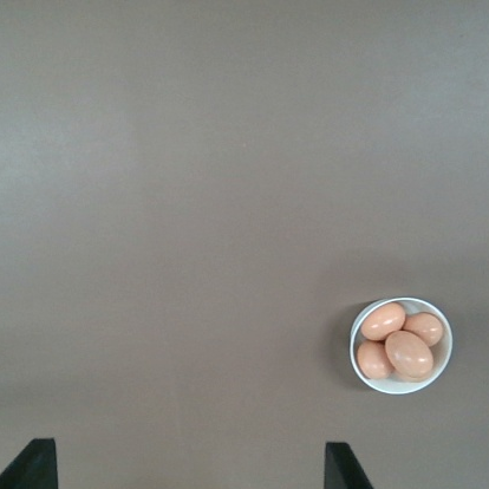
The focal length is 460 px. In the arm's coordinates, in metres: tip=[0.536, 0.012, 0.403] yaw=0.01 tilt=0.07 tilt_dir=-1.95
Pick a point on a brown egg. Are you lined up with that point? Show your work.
Brown egg: at (385, 319)
Spot straight below the gripper: (221, 273)
Error right in the image ≈ 0.191 m
Error up in the image ≈ -0.051 m
Image right, in the arm's axes = (cos(yaw), sin(yaw)) = (cos(0.01), sin(0.01)) = (1.000, 0.010)
Image up, in the arm's axes = (-sin(yaw), cos(yaw)) = (-0.010, 1.000)
Move = error right × image right + error up × image up = 0.191 × (1.000, 0.010) + (-0.051) × (-0.010, 1.000) = (0.192, -0.049) m
New position = tip + move = (0.536, 0.012) + (0.192, -0.049) = (0.728, -0.037) m
Distance to move = √(0.192² + (-0.049)²) = 0.198 m
Lined up (within 0.02 m)? 0.198 ≥ 0.02, so no
